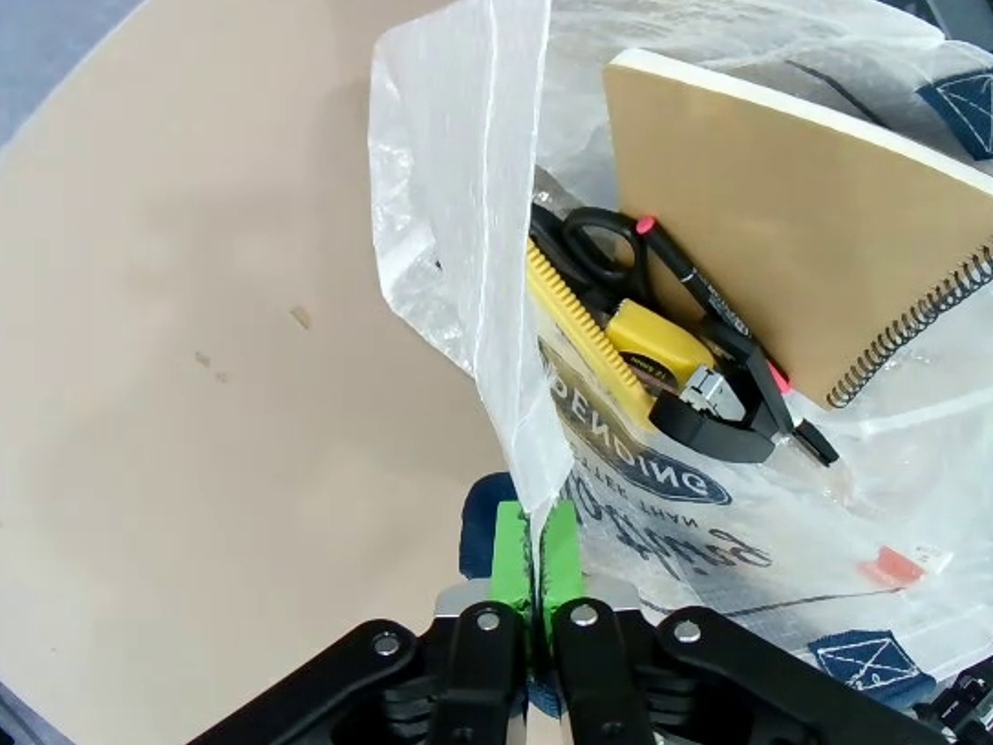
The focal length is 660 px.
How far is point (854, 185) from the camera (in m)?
0.179
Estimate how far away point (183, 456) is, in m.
0.327
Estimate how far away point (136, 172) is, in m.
0.285
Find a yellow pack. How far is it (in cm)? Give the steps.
Location: (650, 335)
Endpoints: (641, 369), (674, 325)
Size in pixels = sqrt((674 - 641)**2 + (369 - 325)**2) = 55 px
Physical size ~ 2.3 cm
Distance = focal length * physical size / size in pixels = 660 * 2.3 / 55 = 27.6 cm
